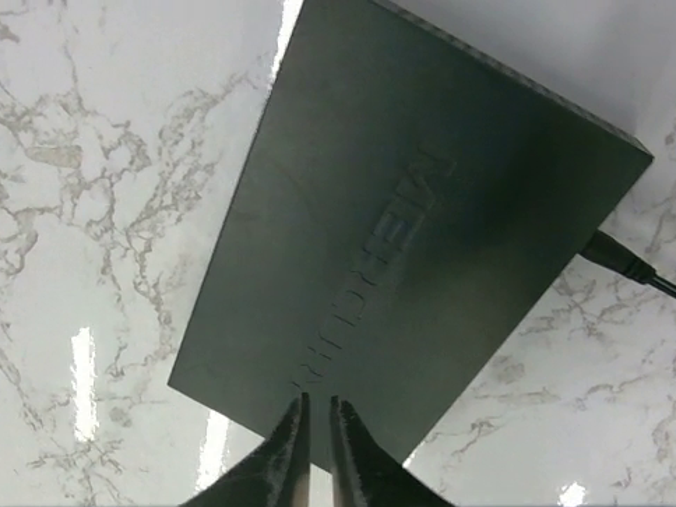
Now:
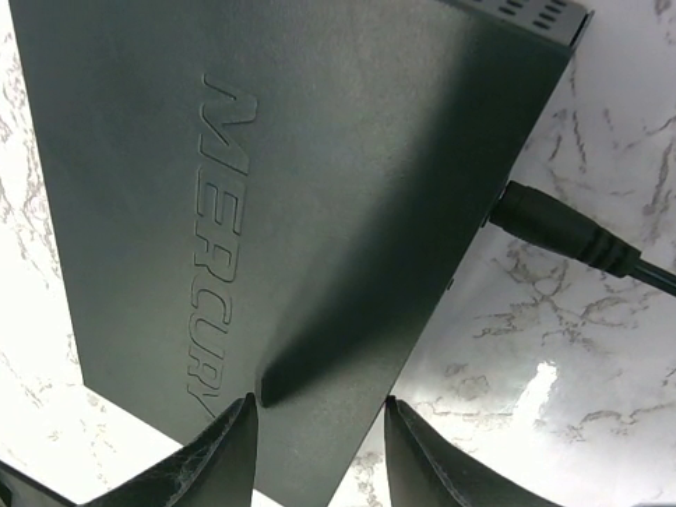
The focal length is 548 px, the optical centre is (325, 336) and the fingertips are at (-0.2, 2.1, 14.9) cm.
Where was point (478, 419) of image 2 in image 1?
[510, 399]
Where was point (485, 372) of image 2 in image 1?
[523, 361]
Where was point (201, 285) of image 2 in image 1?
[349, 287]
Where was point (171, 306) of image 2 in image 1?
[310, 304]
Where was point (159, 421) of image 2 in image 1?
[241, 416]
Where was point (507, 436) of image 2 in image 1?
[530, 411]
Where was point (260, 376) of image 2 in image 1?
[366, 367]
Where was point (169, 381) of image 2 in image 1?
[274, 373]
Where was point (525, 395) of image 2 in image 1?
[550, 377]
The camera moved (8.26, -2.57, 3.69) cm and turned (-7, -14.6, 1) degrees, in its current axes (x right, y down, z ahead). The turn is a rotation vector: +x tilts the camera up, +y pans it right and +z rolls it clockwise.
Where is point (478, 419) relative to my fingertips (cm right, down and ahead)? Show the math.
Same point in image 1: (510, 399)
Lens distortion: small
Without the rotation = (510, 399) rotated by (7, 14.6, -1) degrees = (683, 330)
Shift in x = 683 - 478 = 205 px
Pixels from centre = 683 - 325 = 358 px
Depth = (focal length · move right - pixels from centre · move ahead) / shift = (548 · 8.26 - 358 · 3.69) / 205 = (4526.48 - 1321.02) / 205 = 3205.46 / 205 = 15.6 cm
Right of the camera = (x - centre x) · depth / focal length = (478 - 325) · 15.6 / 548 = 4.4 cm
Down from the camera = (y - centre y) · depth / focal length = (419 - 336) · 15.6 / 548 = 2.4 cm
From the fingertips = (right, down, depth) - fingertips = (4.4, 2.4, 15.6) - (-0.2, 2.1, 14.9) = (4.6, 0.3, 0.7) cm
Would the fingertips close on that exact spot? maybe
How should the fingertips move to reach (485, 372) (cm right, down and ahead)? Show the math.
Same point in image 1: (523, 361)
Lens distortion: small
Without the rotation = (523, 361) rotated by (7, 14.6, -1) degrees = (702, 287)
Shift in x = 702 - 485 = 217 px
Pixels from centre = 702 - 325 = 377 px
Depth = (focal length · move right - pixels from centre · move ahead) / shift = (548 · 8.26 - 377 · 3.69) / 217 = (4526.48 - 1391.13) / 217 = 3135.35 / 217 = 14.4 cm
Right of the camera = (x - centre x) · depth / focal length = (485 - 325) · 14.4 / 548 = 4.2 cm
Down from the camera = (y - centre y) · depth / focal length = (372 - 336) · 14.4 / 548 = 0.9 cm
From the fingertips = (right, down, depth) - fingertips = (4.2, 0.9, 14.4) - (-0.2, 2.1, 14.9) = (4.4, -1.2, -0.5) cm
Would the fingertips close on that exact spot? maybe
